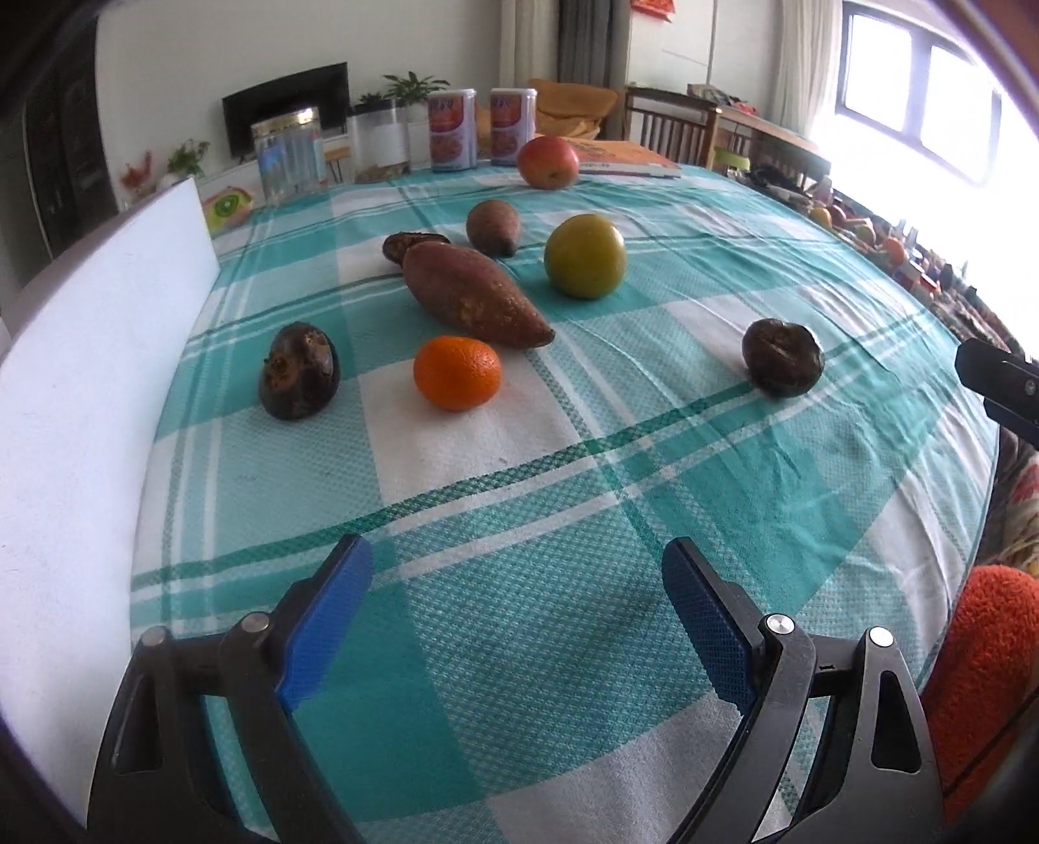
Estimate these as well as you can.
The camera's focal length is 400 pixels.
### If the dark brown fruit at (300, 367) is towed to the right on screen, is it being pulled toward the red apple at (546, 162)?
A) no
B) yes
B

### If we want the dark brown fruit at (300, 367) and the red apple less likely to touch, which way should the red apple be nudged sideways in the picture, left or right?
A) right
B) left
A

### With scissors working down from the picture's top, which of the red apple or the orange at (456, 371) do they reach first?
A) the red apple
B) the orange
A

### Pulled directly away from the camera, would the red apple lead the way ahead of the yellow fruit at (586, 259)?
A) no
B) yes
B

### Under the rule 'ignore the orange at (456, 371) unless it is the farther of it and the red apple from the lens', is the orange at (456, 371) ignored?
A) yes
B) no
A

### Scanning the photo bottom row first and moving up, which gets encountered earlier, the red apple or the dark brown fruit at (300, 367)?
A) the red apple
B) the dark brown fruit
B

